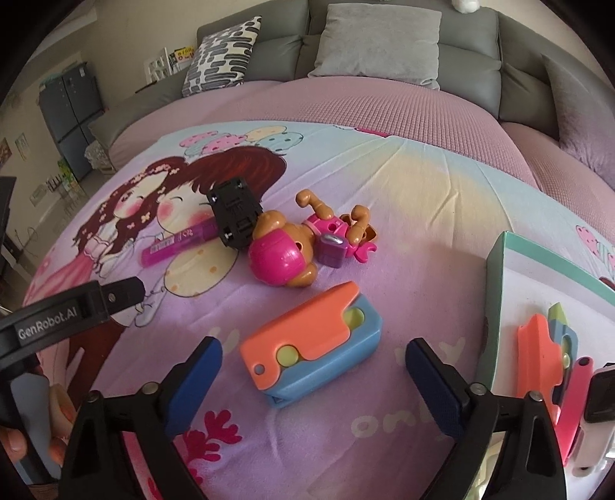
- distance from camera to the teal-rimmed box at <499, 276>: 10.4 centimeters.
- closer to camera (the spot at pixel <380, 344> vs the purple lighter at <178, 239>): The spot at pixel <380, 344>.
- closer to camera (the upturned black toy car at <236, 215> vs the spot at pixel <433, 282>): The spot at pixel <433, 282>.
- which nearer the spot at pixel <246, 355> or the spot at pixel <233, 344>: The spot at pixel <246, 355>.
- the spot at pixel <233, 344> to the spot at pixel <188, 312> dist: 4.4 centimeters.
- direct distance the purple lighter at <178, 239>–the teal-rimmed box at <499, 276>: 22.9 centimeters.
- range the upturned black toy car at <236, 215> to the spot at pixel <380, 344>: 12.8 centimeters.
